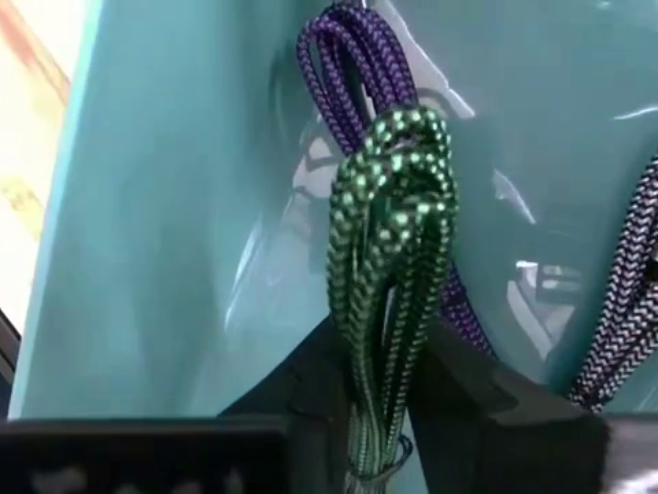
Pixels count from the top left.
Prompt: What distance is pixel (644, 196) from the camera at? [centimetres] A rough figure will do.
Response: 12 cm

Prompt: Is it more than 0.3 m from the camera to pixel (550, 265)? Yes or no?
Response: no

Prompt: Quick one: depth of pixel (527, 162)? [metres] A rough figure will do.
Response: 0.13 m

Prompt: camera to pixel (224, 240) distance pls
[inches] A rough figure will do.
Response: 6 in

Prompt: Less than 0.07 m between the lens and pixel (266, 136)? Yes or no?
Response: no

